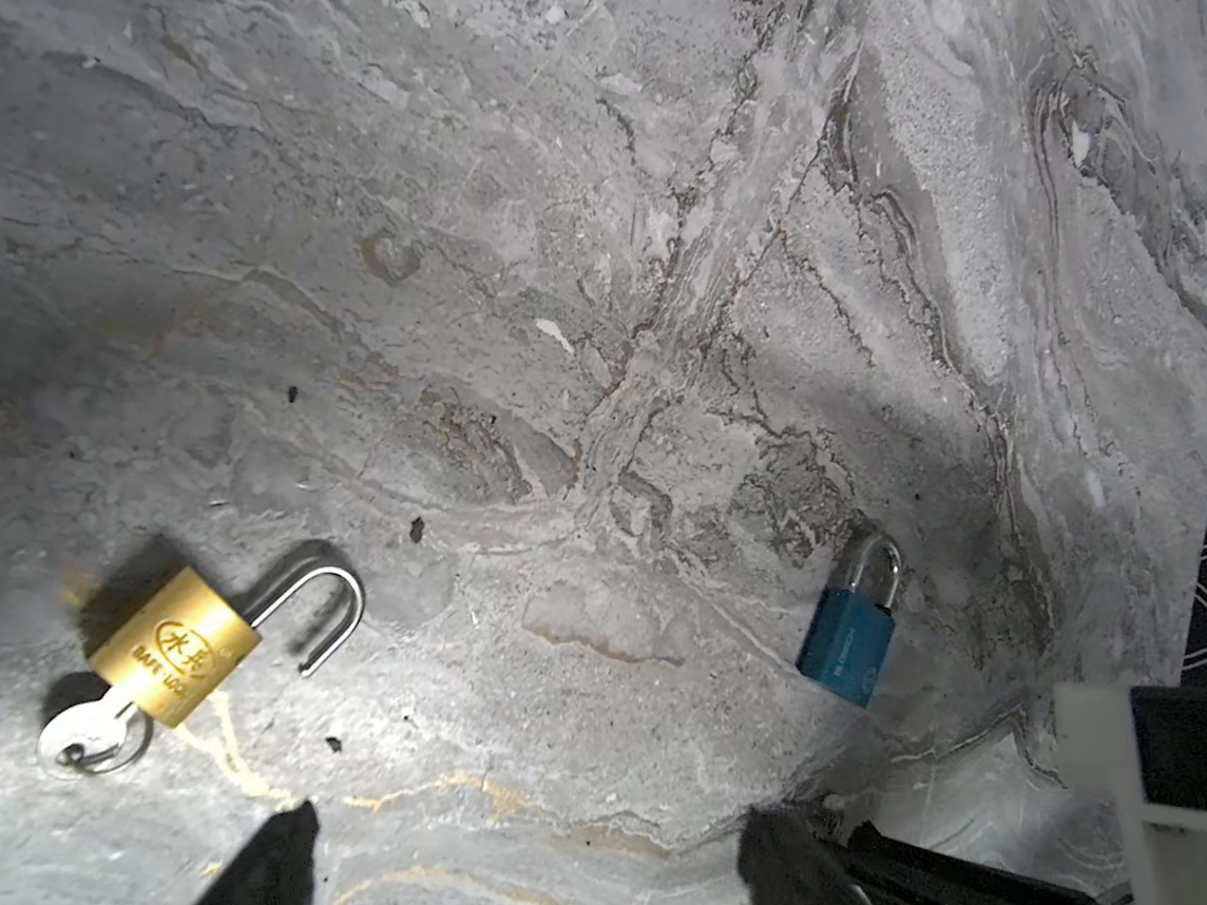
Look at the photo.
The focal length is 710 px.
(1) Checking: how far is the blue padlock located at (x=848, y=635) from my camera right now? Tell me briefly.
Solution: It's about 26.5 cm away.
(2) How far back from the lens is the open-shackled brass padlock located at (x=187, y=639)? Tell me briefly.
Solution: About 14.5 cm.
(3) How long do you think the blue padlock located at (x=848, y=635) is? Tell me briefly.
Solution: close to 6.3 cm
